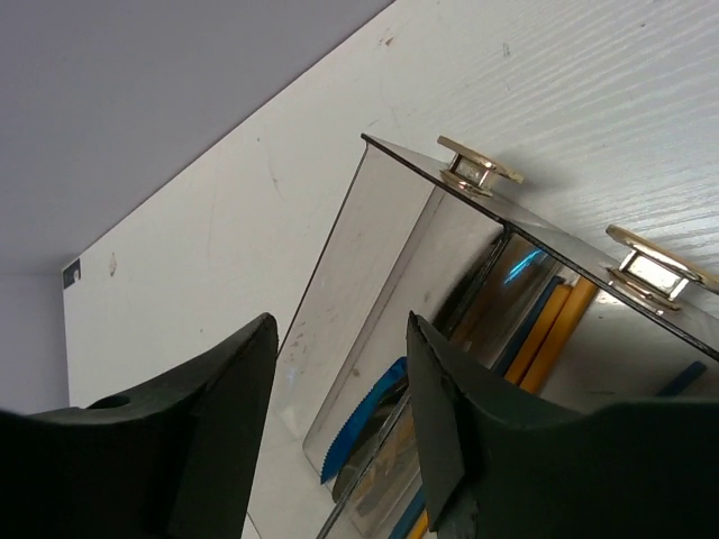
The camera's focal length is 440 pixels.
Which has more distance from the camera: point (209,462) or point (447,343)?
point (447,343)

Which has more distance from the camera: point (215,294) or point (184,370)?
point (215,294)

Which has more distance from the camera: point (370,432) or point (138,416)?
point (370,432)

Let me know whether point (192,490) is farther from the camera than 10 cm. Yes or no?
No.

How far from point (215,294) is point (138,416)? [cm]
They're about 35.9 cm apart.

